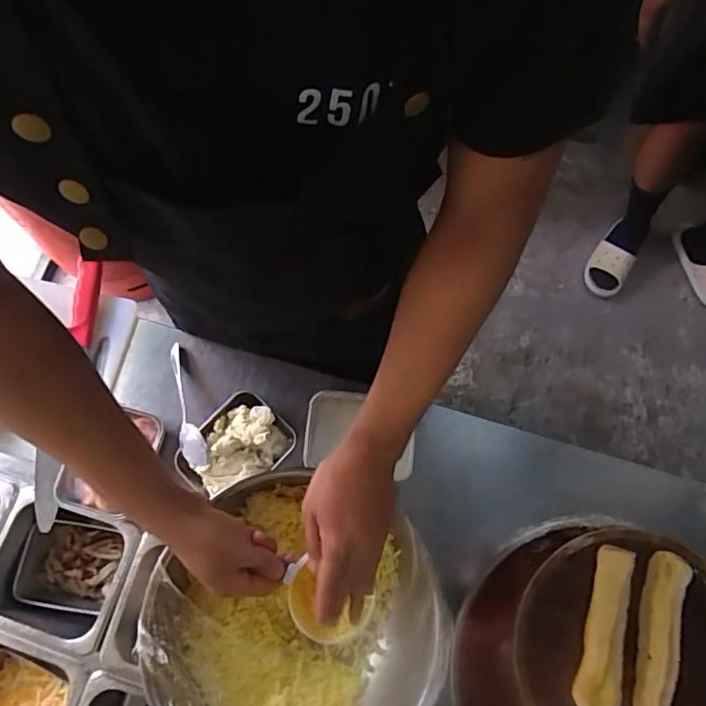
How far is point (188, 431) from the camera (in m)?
0.67
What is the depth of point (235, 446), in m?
0.63
